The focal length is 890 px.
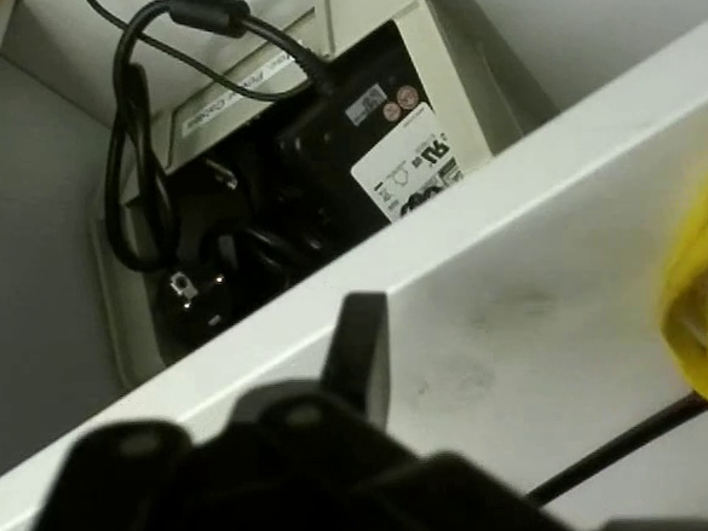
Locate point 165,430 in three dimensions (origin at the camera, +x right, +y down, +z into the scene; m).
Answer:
(-0.023, 0.020, 0.112)

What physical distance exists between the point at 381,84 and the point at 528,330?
0.256 m

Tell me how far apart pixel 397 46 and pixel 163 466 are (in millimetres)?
348

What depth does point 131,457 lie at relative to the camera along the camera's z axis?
0.106 metres

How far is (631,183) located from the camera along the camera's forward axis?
0.163 m

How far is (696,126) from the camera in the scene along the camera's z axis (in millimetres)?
153

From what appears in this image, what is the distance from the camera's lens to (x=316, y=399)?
0.118 meters

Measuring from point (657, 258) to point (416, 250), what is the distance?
50 millimetres

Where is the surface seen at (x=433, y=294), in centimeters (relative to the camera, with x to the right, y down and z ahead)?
(1.7, 0.6, 18.3)

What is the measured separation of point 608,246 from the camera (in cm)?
17.5

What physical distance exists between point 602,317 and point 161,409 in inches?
4.18

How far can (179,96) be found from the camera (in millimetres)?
507

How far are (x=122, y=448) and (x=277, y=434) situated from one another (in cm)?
1.8

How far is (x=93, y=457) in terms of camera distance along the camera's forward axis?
10.7cm

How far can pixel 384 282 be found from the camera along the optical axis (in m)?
0.183

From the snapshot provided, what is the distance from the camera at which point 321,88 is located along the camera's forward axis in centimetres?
43.5

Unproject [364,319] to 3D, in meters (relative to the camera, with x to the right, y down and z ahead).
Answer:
(0.002, 0.009, 0.144)
